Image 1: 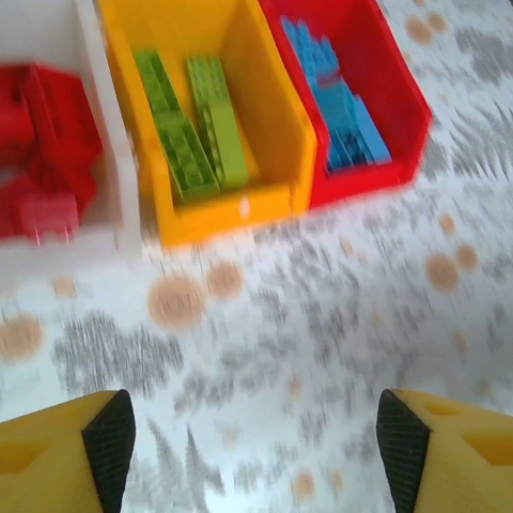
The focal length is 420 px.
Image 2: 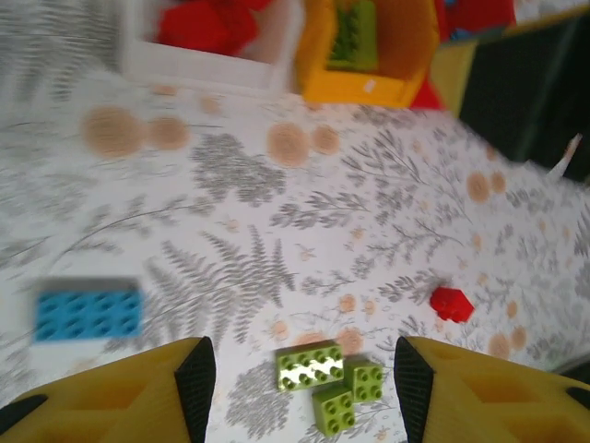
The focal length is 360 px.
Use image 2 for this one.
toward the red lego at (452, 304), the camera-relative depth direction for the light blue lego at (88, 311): farther
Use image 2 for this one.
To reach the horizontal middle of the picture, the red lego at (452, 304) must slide left.
